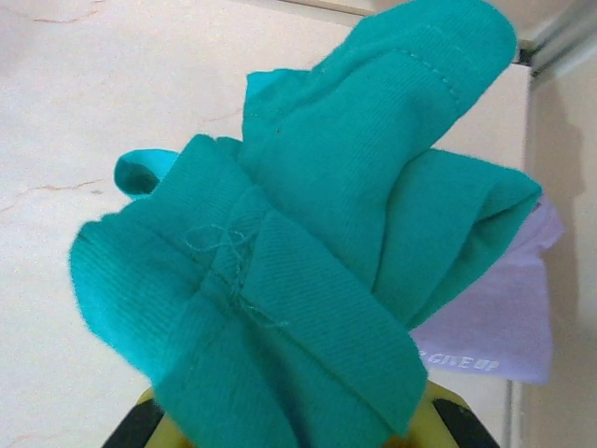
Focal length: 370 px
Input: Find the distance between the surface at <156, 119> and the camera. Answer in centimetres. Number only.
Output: 35
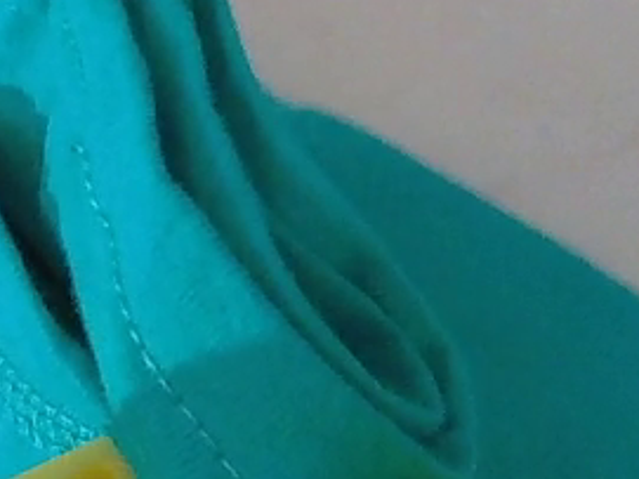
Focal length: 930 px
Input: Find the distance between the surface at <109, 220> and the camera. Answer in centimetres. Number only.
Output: 7
